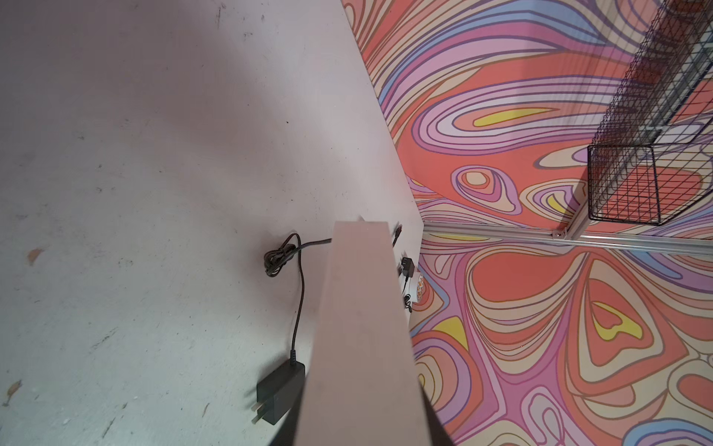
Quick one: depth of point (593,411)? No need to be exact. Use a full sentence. Looking through the camera, point (593,411) is about 24 inches away.
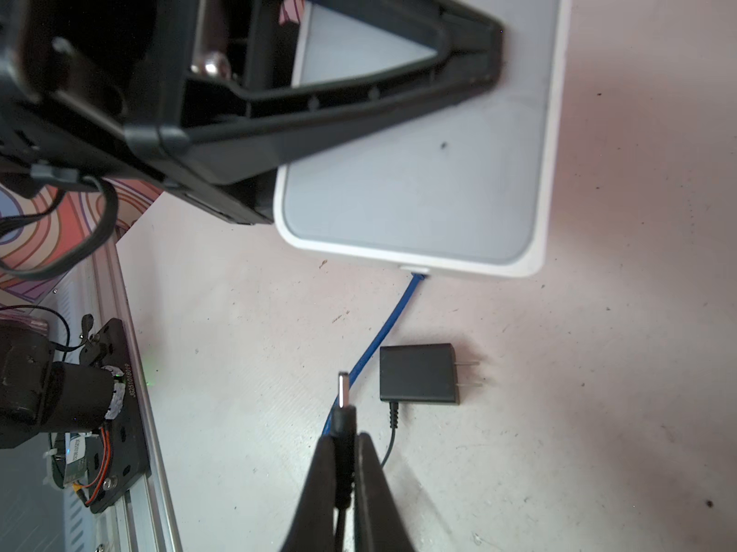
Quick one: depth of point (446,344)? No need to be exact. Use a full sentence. Looking through the camera, point (446,344) is about 8 inches away.
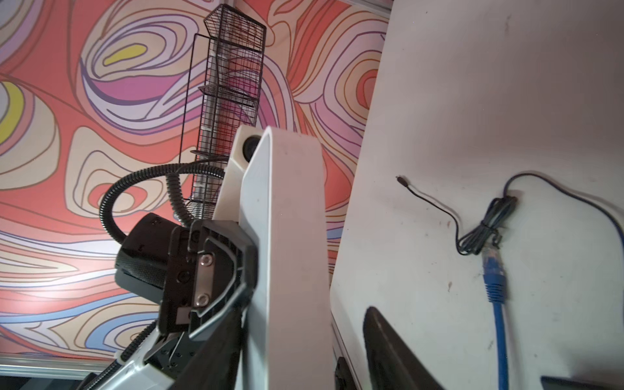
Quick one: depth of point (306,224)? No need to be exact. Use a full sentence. Looking through the camera, point (306,224) is about 3 inches away.
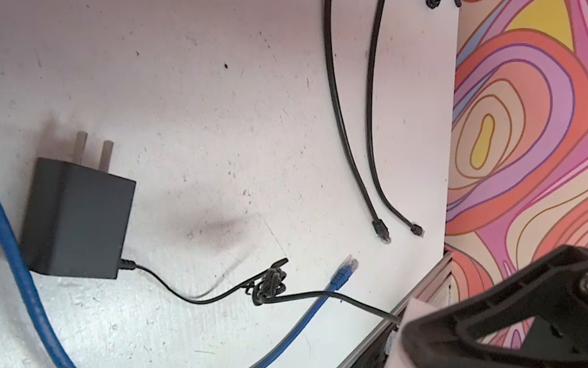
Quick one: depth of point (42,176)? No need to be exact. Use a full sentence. Looking through the camera, point (42,176) is about 9 inches away.
